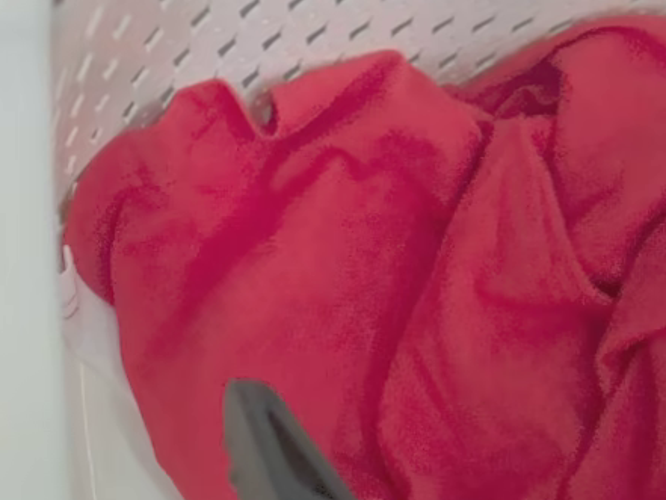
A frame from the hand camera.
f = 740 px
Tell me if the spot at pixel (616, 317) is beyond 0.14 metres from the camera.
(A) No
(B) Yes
B
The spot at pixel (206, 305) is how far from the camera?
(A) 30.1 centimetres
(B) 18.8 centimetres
B
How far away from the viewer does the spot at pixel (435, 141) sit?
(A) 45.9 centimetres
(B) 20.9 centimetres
B
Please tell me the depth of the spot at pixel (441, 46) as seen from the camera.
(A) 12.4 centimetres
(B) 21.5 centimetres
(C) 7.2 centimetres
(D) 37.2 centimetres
B
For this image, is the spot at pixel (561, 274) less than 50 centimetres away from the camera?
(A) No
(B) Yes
B
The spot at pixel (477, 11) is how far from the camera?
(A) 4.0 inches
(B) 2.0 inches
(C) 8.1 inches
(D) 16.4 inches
C
